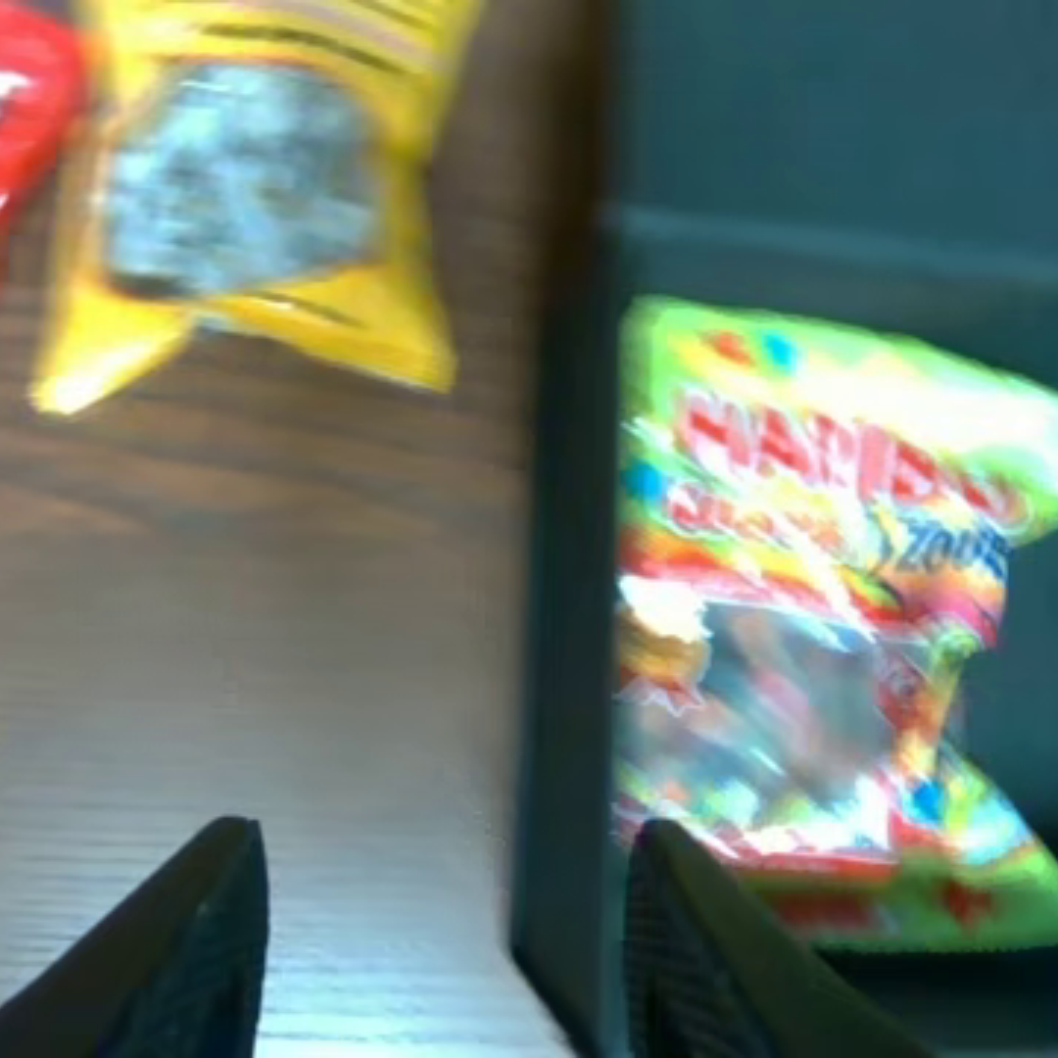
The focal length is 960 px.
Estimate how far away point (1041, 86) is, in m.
0.237
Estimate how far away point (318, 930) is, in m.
0.265
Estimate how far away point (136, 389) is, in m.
0.275
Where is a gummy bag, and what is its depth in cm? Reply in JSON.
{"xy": [239, 207], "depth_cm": 24.5}
